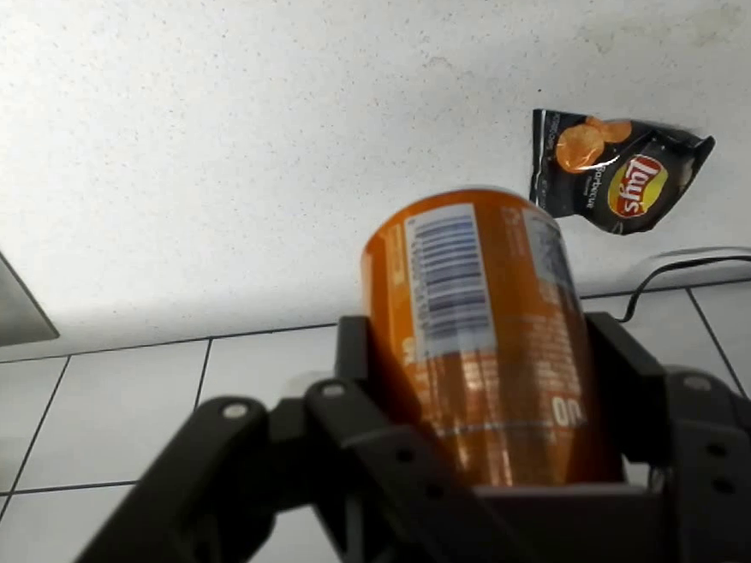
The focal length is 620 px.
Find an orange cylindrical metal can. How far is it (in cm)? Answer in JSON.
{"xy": [479, 340], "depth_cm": 13.4}
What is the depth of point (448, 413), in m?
0.129
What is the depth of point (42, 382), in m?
0.833
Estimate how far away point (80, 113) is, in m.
0.605
